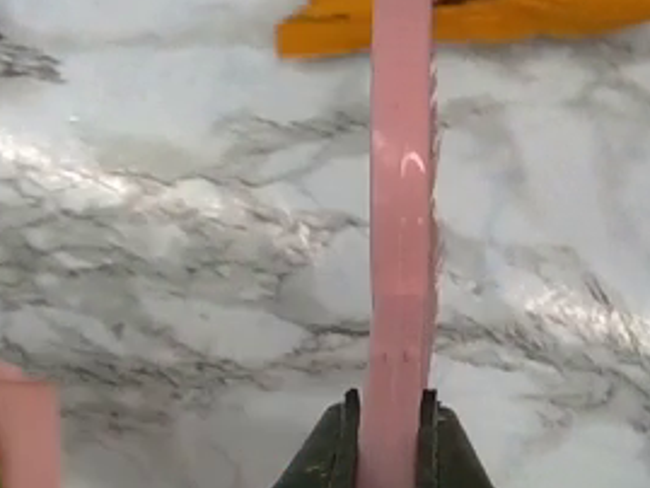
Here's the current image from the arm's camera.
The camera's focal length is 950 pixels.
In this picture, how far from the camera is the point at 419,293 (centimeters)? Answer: 15.5
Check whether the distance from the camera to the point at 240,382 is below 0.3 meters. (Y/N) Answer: N
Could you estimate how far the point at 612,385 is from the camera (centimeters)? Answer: 41.1
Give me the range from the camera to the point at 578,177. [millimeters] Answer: 421
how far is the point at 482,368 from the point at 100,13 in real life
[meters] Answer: 0.240
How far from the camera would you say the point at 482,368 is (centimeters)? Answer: 42.0
